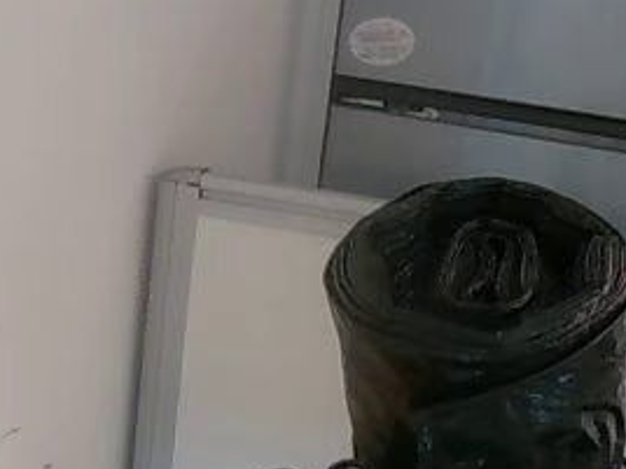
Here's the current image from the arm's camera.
Distance from the point at (332,26) to the point at (526,360)? Measure in millimeters.
Answer:
841 millimeters
Tell me the distance between the camera and the point at (395,3). Measure in millimeters.
Answer:
910 millimeters
What's the distance from my viewpoint to the point at (253,369)? Measure in millimeters.
Answer:
698 millimeters
Quick one: the point at (526,360) nearer the lens than the point at (183,19)?
Answer:
Yes
The point at (87,1) and the point at (332,26): which of them is farther from the lens?
Answer:
The point at (332,26)
Based on this photo, what's the distance between the point at (395,3) and the point at (262,141)? Measure in millimeters.
Answer:
187 millimeters
